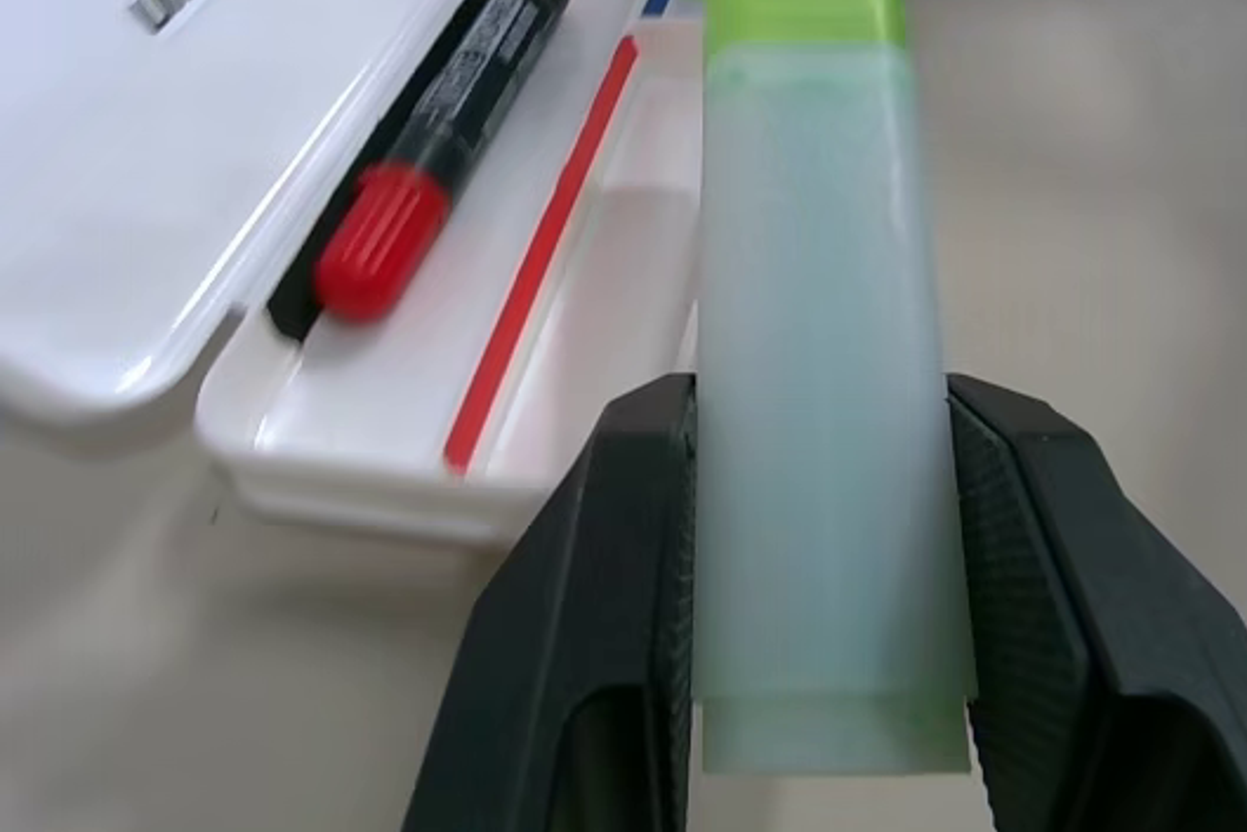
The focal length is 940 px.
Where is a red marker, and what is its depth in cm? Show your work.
Pixel: (411, 189)
Endpoints: (412, 118), (479, 157)
Apparent span = √((479 - 412)² + (157 - 118)²) = 78 px
Actual span ≈ 1.6 cm
Depth = focal length · actual span / apparent span = 940 · 1.6 / 78 = 19.3 cm
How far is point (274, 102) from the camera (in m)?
0.199
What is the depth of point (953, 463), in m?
0.086
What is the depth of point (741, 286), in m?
0.094
